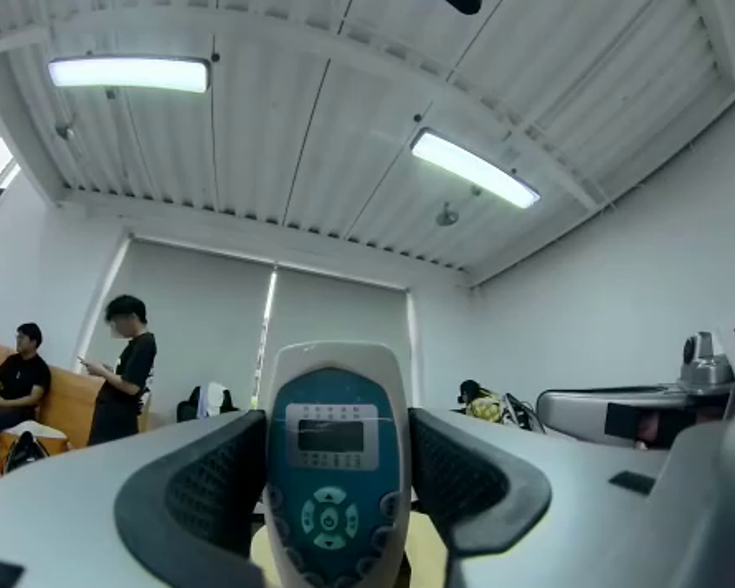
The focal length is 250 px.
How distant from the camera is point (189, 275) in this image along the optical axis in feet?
8.18

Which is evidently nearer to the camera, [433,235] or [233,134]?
[233,134]

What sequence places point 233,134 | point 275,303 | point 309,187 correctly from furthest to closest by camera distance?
point 275,303 → point 309,187 → point 233,134

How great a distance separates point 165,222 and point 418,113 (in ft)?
9.36

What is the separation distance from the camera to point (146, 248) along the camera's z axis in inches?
91.56

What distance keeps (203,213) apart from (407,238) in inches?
100.57

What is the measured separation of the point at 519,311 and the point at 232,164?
12.862 feet

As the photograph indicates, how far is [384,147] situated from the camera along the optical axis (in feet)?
6.56

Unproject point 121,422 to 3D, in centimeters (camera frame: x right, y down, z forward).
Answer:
(-150.4, 81.6, 102.1)

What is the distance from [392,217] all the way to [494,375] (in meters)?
2.69

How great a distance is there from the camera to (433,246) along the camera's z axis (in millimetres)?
3405

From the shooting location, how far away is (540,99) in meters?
1.50

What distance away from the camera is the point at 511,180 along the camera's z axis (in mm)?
1848

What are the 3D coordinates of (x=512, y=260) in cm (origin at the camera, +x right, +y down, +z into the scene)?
(205.5, -47.1, 330.6)

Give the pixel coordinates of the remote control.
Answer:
(336, 468)

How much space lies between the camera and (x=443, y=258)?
3675 mm

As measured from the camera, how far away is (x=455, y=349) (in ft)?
11.74
